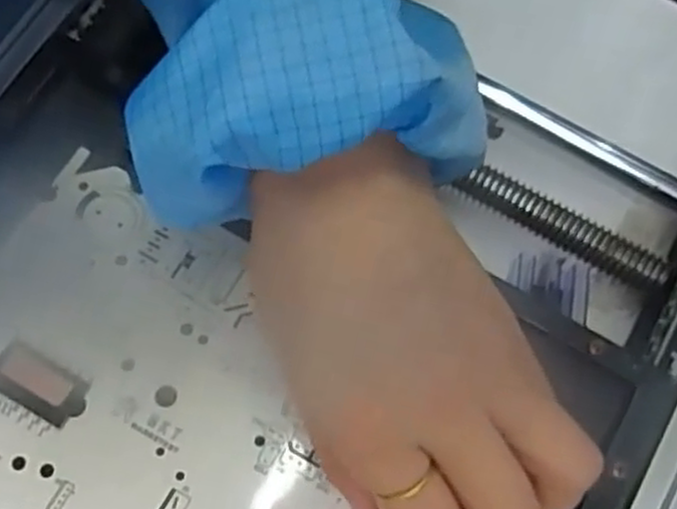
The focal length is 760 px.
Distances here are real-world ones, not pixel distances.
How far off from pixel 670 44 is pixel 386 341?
35.2 centimetres

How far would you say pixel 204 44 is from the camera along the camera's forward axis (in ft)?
0.636

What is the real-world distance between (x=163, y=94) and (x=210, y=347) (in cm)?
11.1

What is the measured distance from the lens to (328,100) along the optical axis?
0.616 feet

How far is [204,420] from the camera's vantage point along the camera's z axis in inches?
10.61

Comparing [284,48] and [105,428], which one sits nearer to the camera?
[284,48]

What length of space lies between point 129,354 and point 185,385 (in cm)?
2.3

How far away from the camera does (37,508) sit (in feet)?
0.838

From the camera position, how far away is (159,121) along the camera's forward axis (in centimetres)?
19.9

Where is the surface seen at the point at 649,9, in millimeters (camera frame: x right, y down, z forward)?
(187, -147, 472)

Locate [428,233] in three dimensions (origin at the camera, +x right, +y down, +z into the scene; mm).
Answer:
(26, -6, 224)

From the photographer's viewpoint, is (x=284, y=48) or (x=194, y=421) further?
(x=194, y=421)

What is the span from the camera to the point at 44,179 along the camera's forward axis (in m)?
0.301

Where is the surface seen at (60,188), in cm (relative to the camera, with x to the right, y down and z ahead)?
(-10.9, -2.6, 29.9)

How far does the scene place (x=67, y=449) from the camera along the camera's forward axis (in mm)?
263

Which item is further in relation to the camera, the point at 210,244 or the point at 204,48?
the point at 210,244

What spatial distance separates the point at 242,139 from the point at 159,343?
11.5cm

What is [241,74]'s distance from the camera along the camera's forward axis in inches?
7.42

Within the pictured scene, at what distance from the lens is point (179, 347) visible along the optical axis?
0.914 feet

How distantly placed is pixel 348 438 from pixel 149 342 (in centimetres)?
10.8
